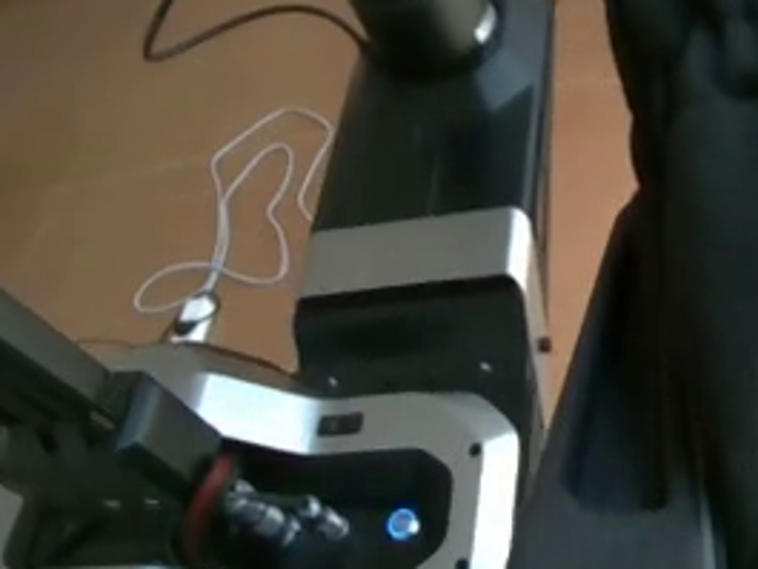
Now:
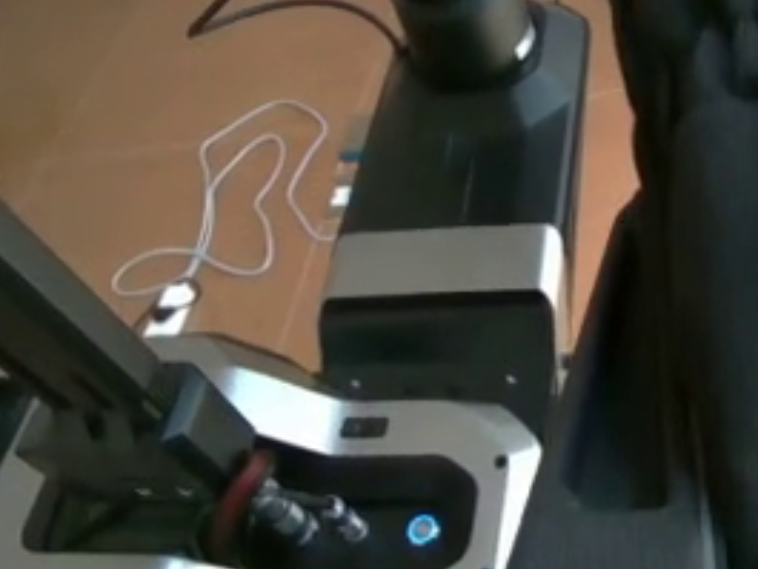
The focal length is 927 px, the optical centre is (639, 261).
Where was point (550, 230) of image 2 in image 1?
[517, 213]
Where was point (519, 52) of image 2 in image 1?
[478, 37]
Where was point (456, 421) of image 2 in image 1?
[430, 413]
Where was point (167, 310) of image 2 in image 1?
[188, 323]
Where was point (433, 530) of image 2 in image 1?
[412, 523]
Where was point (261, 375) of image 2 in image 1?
[234, 380]
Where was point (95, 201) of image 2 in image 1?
[114, 222]
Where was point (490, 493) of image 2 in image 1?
[465, 482]
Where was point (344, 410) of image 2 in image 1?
[320, 409]
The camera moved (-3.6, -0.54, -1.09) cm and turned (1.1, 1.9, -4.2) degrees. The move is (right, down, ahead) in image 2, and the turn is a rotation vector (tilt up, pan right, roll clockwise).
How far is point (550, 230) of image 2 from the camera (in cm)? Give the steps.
In image 1: (517, 213)
Lens distortion: small
Without the rotation = (517, 213) rotated by (-1.1, -1.9, 4.2) degrees = (489, 221)
Disparity in x = 489 - 550 = -61 px
Pixels from centre = 489 - 639 = -150 px
Depth = (focal length × move right - pixels from centre × move ahead) / disparity = (927 × (-3.6) - (-150) × (-1.09)) / (-61) = (-3337.2 - 163.5) / (-61) = -3500.7 / (-61) = 57.4 cm
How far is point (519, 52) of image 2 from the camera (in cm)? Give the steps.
In image 1: (478, 37)
Lens distortion: small
Without the rotation = (478, 37) rotated by (-1.1, -1.9, 4.2) degrees = (463, 42)
Disparity in x = 463 - 519 = -56 px
Pixels from centre = 463 - 639 = -176 px
Depth = (focal length × move right - pixels from centre × move ahead) / disparity = (927 × (-3.6) - (-176) × (-1.09)) / (-56) = (-3337.2 - 191.84) / (-56) = -3529.04 / (-56) = 63.0 cm
